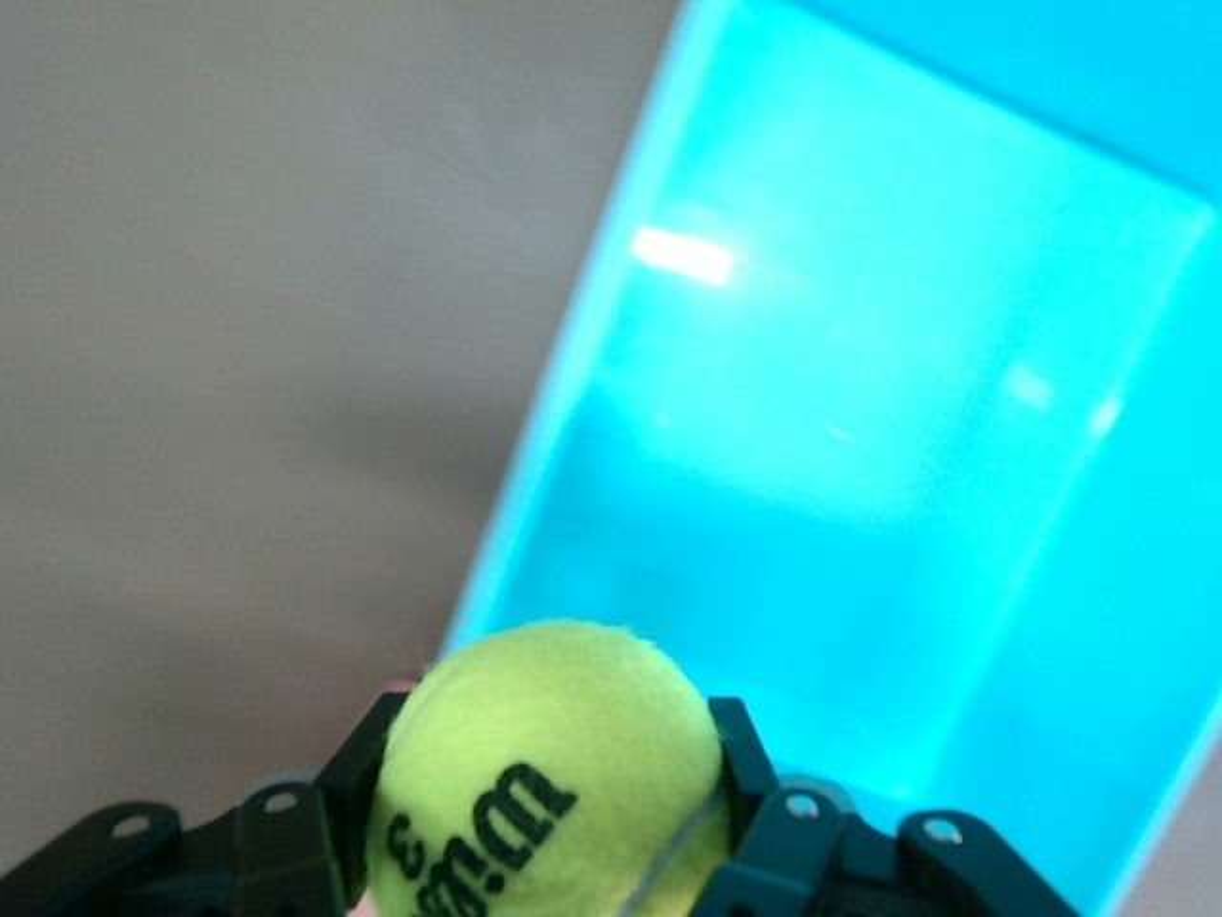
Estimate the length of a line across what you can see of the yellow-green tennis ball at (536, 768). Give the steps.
True span ≈ 5.9 cm
Edges: (382, 768), (720, 768)
Span in the image = 720 - 382 = 338 px
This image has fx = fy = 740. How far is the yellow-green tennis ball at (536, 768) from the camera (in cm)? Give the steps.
Depth = focal length * true span / span in the image = 740 * 5.9 / 338 = 12.9 cm
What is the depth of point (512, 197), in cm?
29.3
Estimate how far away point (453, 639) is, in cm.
32.0
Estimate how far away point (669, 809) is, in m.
0.12
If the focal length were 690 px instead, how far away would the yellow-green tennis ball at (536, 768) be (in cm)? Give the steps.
Depth = focal length * true span / span in the image = 690 * 5.9 / 338 = 12.0 cm
